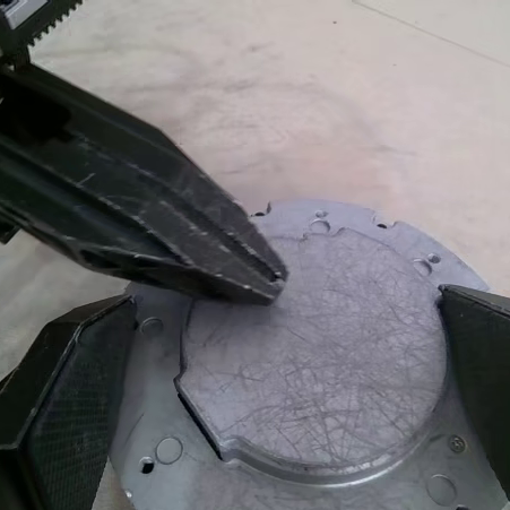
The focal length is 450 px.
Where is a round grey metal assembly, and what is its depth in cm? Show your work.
Location: (303, 417)
Edges: (128, 371), (449, 371)
Apparent span = 449 − 128 = 321 px
Actual span ≈ 6.4 cm
Distance = focal length × actual span / apparent span = 450 × 6.4 / 321 = 9.0 cm
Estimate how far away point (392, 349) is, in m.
0.10
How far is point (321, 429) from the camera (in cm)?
8.4
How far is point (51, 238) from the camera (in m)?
0.09
